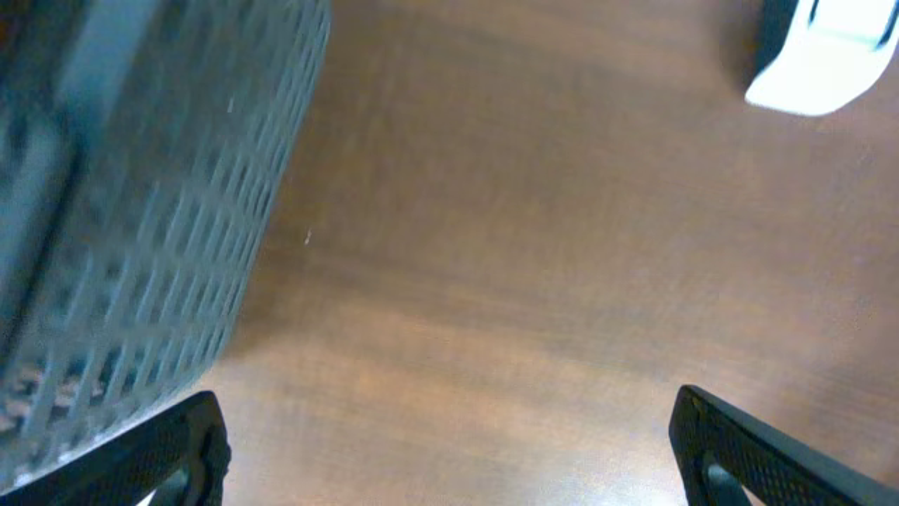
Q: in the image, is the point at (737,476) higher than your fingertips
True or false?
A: false
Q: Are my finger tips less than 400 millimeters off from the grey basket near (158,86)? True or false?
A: true
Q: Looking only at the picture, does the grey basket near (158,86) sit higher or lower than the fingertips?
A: higher
